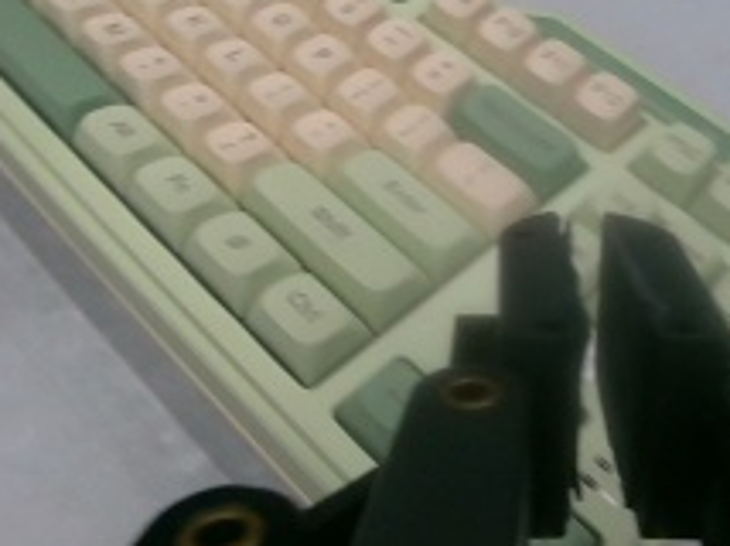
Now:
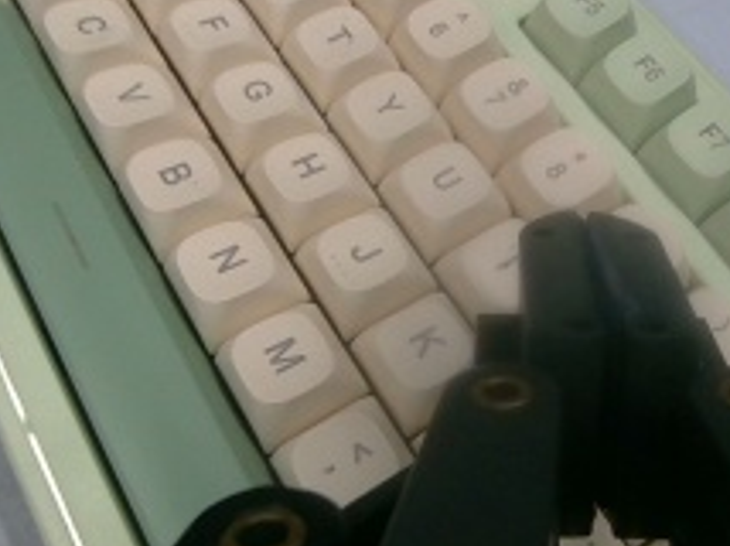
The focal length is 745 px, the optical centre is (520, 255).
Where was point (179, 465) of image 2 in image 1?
[59, 69]
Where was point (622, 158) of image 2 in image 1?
out of view
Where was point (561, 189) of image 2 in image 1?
out of view
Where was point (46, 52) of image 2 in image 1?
out of view
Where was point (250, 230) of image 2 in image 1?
out of view
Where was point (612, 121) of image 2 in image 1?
out of view
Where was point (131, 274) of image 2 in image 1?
[22, 4]
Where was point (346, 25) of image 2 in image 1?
out of view
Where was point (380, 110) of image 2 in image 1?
out of view
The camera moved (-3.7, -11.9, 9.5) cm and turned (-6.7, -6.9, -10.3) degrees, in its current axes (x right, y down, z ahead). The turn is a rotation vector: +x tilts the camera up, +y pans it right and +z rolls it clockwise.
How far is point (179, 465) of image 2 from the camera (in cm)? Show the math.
In image 1: (59, 69)
Lens distortion: small
Corrected for the turn = (59, 69) rotated by (6.7, 6.9, 10.3) degrees = (205, -83)
Parallax in y = -83 - 465 = -548 px
Pixels from centre = -83 - 255 = -338 px
Depth = (focal length * move down - pixels from centre * move ahead) / parallax = (745 * (-11.9) - (-338) * 9.5) / (-548) = (-8865.5 - (-3211)) / (-548) = -5654.5 / (-548) = 10.3 cm
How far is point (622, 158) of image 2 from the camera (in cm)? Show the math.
In image 1: out of view, so can't triangulate
Estimated depth ~ 14.0 cm
